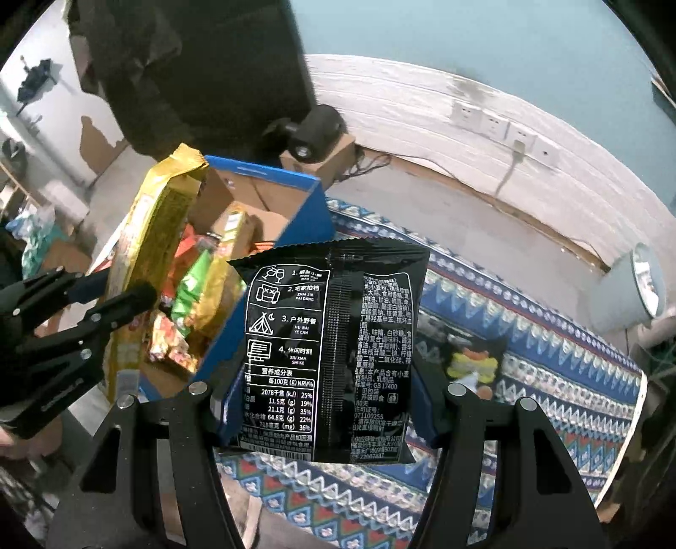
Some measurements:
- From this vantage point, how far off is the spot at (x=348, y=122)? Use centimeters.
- 85.0 cm
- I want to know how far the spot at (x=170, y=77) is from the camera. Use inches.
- 15.3 in
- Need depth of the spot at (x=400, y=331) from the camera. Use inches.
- 3.7 in
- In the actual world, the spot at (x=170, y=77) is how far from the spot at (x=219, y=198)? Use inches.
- 14.5 in
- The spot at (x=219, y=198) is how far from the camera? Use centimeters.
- 41.8 cm
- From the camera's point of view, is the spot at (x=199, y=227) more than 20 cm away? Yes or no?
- Yes
